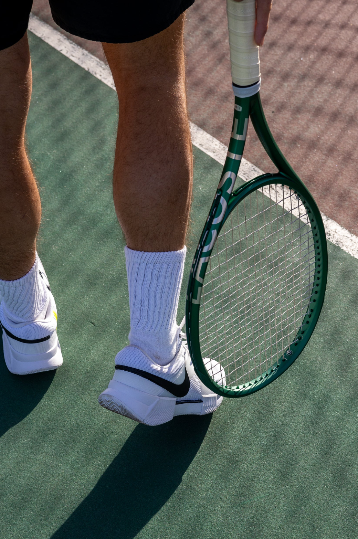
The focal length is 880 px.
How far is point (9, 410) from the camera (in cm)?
157.7
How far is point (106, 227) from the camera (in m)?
1.850
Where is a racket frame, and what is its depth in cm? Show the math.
Pixel: (213, 232)
Edge pixels: (245, 394), (259, 92)
Size in pixels = √((259 - 245)² + (394 - 92)²) = 302 px
Actual size ≈ 45.4 cm
Depth = focal length × actual size / size in pixels = 880 × 45.4 / 302 = 132.3 cm
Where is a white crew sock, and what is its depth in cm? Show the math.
Pixel: (155, 300)
Edge pixels: (154, 253), (159, 364)
Size in pixels = √((159 - 154)² + (364 - 253)²) = 111 px
Actual size ≈ 17.1 cm
Depth = focal length × actual size / size in pixels = 880 × 17.1 / 111 = 135.6 cm
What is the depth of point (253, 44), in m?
1.223
